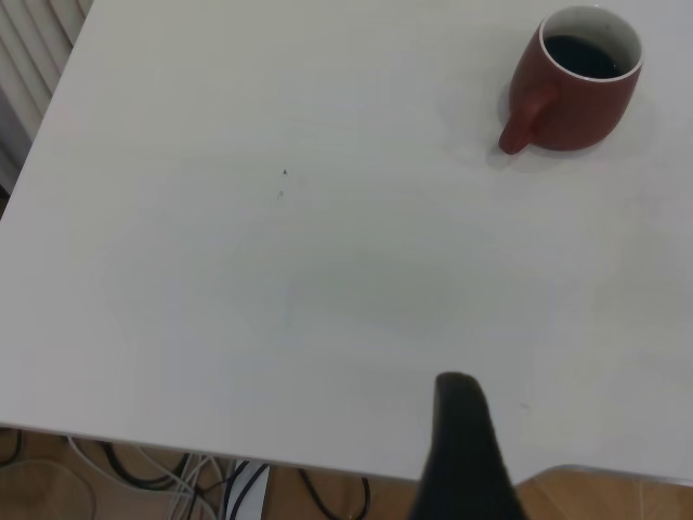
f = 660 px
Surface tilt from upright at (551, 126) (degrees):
0
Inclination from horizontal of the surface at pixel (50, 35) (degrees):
87
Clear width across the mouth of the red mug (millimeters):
75
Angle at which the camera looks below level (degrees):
65
